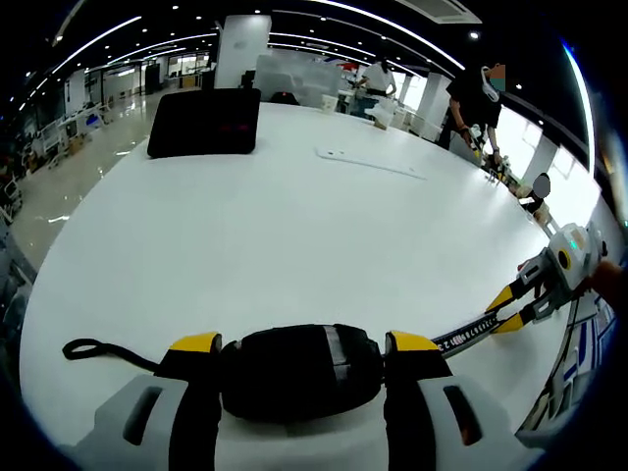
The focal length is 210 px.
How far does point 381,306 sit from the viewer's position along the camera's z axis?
0.19 m

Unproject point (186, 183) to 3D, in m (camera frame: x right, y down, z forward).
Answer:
(-0.191, -0.088, 0.279)

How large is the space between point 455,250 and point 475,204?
0.36 m

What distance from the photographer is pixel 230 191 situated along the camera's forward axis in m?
0.28

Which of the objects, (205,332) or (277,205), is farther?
(277,205)

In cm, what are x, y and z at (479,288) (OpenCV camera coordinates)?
(26.9, 7.9, 23.4)

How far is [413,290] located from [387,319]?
57mm

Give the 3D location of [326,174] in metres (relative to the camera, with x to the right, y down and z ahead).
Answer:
(0.033, -0.118, 0.363)

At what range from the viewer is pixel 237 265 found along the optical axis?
19.9 centimetres

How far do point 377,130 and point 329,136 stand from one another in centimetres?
36.6

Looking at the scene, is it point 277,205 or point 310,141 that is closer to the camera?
point 277,205

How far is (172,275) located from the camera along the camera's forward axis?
17.4 cm

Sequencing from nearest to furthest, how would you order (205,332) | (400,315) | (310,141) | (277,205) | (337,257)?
1. (205,332)
2. (400,315)
3. (337,257)
4. (277,205)
5. (310,141)

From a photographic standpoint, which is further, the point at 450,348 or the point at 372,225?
the point at 372,225

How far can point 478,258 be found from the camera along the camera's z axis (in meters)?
0.29

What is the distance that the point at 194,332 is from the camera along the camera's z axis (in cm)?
14.3

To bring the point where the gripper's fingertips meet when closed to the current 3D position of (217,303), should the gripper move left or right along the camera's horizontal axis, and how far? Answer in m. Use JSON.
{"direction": "left", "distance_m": 0.085}

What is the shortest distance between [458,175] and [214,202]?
2.855ft

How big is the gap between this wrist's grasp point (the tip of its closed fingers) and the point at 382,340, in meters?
0.09

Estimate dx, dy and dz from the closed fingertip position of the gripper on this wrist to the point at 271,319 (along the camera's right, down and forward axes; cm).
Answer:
(-3.5, 1.1, 5.3)

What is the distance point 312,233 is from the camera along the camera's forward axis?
24.9 centimetres

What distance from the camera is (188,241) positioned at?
8.12 inches

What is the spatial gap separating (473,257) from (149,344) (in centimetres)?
47.0

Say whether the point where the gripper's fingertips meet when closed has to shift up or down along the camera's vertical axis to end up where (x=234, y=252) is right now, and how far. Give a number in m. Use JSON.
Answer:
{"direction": "up", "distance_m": 0.044}

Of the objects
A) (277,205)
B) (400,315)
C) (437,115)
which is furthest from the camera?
(437,115)

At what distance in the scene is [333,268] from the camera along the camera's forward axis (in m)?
0.22

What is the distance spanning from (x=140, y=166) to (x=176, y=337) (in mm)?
364
